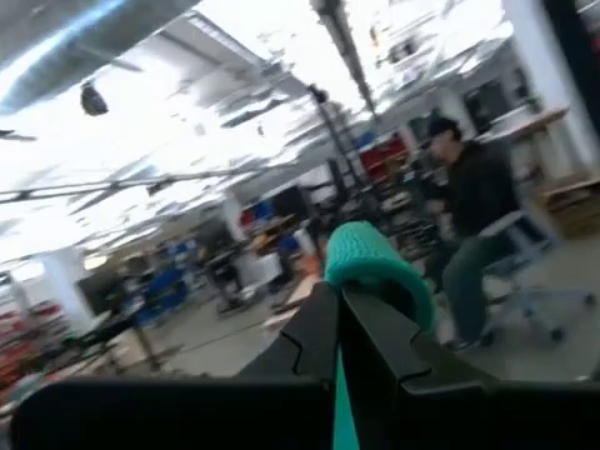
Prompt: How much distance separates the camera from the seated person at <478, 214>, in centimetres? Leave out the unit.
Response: 212.1

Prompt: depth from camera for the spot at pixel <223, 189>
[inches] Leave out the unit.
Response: 195.1

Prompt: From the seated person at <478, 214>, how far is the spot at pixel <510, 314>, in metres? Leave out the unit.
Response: 0.763

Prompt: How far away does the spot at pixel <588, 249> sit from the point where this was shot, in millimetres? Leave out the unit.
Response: 2872

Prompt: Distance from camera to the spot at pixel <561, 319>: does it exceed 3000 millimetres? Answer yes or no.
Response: no

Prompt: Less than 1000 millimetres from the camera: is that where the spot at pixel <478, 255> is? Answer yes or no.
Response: no

